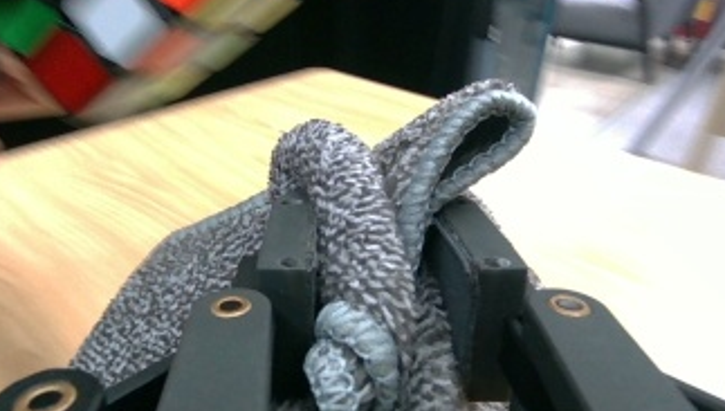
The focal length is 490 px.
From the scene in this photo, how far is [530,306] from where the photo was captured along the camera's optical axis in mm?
73

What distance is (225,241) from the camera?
103 millimetres

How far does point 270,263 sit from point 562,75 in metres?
3.052

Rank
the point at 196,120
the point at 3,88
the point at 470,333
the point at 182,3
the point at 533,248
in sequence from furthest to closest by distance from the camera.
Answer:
the point at 196,120
the point at 533,248
the point at 3,88
the point at 182,3
the point at 470,333

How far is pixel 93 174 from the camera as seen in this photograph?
394 mm

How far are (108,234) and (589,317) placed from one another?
1.066 ft

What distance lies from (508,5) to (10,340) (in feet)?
5.470

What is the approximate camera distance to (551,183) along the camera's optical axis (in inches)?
16.10

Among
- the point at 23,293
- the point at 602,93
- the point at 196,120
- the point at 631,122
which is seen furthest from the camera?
the point at 602,93

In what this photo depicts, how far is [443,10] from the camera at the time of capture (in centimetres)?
131.2

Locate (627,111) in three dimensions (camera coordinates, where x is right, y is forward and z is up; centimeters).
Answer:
(120.6, 229.8, 43.2)

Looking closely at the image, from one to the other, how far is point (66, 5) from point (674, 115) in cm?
224.4

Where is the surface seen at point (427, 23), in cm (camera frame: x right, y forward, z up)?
(17.6, 134.3, 49.9)

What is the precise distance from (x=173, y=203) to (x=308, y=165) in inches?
11.71

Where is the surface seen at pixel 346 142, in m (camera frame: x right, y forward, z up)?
(-0.003, 0.093, 0.012)

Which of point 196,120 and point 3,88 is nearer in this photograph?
point 3,88

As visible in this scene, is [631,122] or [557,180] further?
[631,122]

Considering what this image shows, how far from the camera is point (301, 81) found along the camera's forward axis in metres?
0.627

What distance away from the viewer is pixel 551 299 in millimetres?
74

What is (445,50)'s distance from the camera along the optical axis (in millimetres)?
1371

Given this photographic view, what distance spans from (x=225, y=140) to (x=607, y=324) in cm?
43.4

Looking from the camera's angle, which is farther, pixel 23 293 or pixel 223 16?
pixel 23 293

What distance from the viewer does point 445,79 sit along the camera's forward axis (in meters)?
1.419
